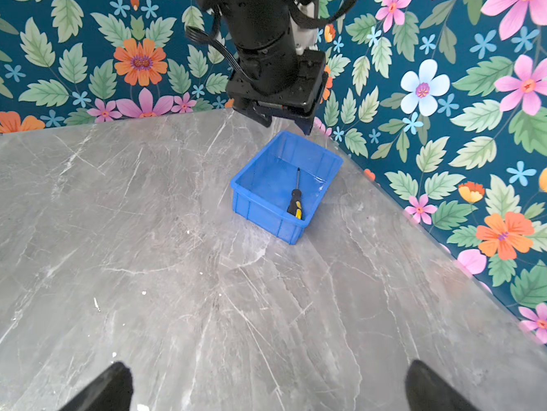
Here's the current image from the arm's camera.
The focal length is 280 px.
Distance from the end of the fingers to the blue bin at (262,185), please. Tell me briefly. From the end effector fingertips to the blue bin at (262,185) it is 439 mm.
